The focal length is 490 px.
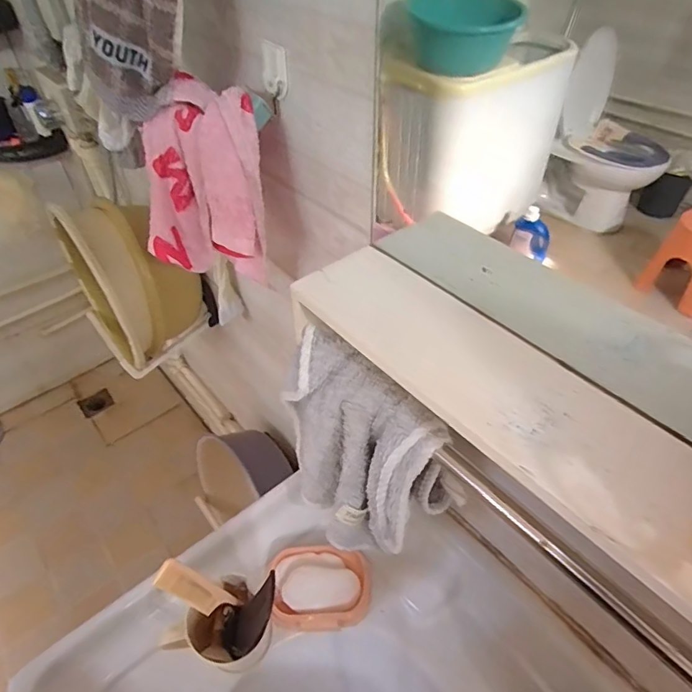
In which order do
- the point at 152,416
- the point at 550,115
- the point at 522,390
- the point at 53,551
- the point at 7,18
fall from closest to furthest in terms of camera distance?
the point at 522,390 < the point at 7,18 < the point at 53,551 < the point at 152,416 < the point at 550,115

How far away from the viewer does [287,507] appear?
65.3 centimetres

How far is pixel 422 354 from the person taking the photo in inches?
14.55

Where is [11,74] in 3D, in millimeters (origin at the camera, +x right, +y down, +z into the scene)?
(-901, -730, 1328)

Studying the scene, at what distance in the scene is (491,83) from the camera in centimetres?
191.0

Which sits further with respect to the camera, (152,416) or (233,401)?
(152,416)

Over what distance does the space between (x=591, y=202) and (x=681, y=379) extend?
2.54 meters

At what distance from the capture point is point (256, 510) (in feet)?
2.10

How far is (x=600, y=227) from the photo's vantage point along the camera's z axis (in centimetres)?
256.0

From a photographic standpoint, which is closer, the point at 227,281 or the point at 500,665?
the point at 500,665

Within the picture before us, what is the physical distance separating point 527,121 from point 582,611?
210.1cm

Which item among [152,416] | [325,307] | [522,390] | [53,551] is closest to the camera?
[522,390]

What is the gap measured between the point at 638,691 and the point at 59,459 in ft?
5.41

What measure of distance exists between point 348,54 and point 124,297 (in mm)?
635

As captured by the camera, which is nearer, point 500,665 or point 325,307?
point 325,307

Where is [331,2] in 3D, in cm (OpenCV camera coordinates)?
(-1.1, -26.0, 37.2)

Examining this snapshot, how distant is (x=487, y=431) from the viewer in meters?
0.32

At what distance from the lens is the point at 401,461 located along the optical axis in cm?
40.9

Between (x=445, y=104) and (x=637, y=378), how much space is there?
77.51 inches

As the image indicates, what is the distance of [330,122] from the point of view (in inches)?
17.04

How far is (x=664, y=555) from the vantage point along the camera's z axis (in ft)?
0.85

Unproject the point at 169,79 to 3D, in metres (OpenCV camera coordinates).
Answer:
(-0.173, -0.262, 0.483)

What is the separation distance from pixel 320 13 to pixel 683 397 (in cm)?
39.0
